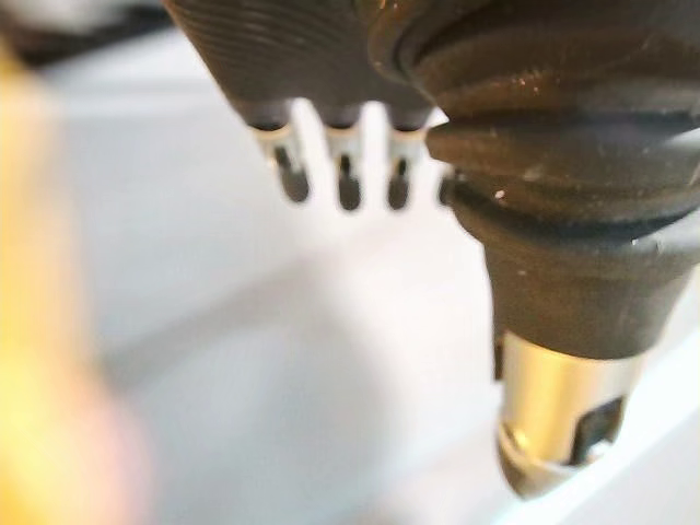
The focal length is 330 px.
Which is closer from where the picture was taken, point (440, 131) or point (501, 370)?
point (440, 131)

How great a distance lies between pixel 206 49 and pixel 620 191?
135 mm

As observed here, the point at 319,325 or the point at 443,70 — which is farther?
the point at 319,325

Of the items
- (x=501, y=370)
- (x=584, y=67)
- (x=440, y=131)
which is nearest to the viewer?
(x=584, y=67)

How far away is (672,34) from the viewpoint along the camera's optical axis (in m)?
0.046

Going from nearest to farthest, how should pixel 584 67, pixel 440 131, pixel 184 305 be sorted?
pixel 584 67
pixel 440 131
pixel 184 305

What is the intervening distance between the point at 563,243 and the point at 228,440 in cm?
56.7

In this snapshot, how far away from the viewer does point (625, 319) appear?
0.284 feet

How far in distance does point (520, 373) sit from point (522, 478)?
84 millimetres

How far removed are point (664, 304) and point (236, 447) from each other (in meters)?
0.563

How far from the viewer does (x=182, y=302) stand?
56.7 centimetres

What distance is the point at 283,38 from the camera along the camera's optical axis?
0.112 metres

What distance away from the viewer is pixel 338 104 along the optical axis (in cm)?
15.4

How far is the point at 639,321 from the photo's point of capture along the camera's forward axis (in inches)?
3.36

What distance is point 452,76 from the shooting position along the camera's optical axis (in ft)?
0.234

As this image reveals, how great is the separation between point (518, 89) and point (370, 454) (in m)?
0.573

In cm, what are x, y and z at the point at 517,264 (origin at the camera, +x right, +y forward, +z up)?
(3.9, 8.1, 0.2)

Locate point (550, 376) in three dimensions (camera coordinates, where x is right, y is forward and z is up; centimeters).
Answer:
(5.8, 10.1, -3.2)

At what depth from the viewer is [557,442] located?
4.14 inches

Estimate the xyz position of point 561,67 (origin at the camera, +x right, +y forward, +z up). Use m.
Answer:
(0.035, 0.057, 0.036)

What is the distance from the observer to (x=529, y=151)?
0.208ft

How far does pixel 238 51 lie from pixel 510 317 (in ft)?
0.419

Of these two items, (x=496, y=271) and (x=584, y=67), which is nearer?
(x=584, y=67)
